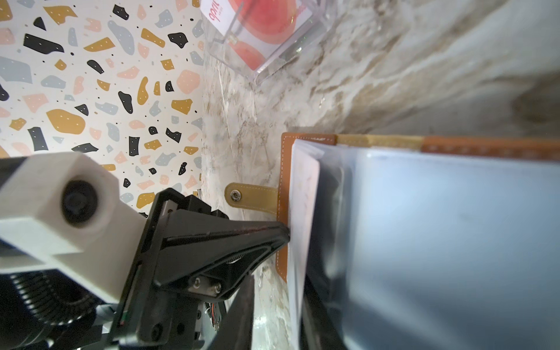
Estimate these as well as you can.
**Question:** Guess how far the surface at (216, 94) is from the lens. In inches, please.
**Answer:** approximately 13.8 inches

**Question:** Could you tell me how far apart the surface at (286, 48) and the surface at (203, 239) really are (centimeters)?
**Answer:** approximately 12.8 centimeters

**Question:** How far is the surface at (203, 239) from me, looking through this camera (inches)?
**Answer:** approximately 4.9 inches

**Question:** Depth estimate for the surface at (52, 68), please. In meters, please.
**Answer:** approximately 0.428 meters

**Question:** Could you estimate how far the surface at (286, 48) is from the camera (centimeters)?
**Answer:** approximately 13.0 centimeters

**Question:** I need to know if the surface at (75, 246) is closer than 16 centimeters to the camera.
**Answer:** yes

